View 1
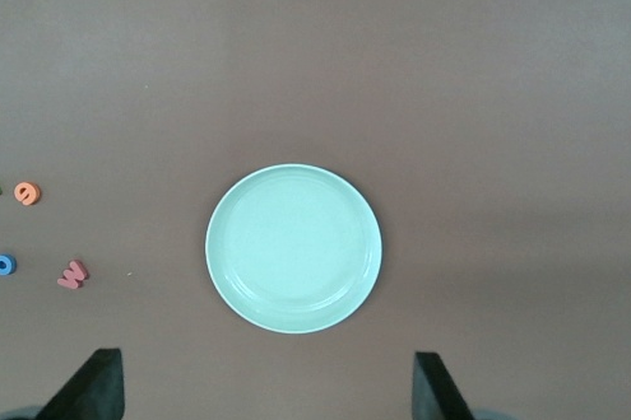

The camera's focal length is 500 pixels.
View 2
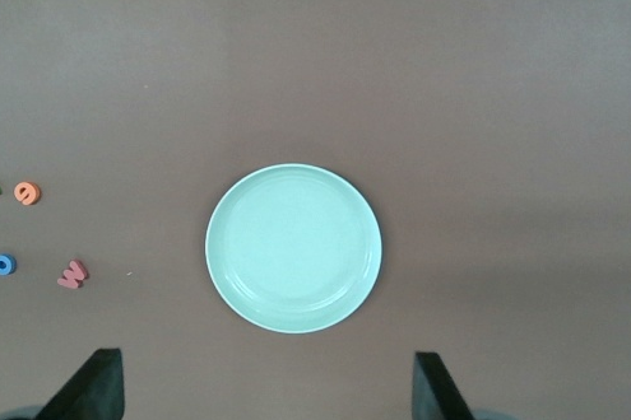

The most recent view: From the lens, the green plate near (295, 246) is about 22.6 inches away.
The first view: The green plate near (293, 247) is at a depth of 22.6 inches.
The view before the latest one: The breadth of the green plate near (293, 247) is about 7.9 inches.
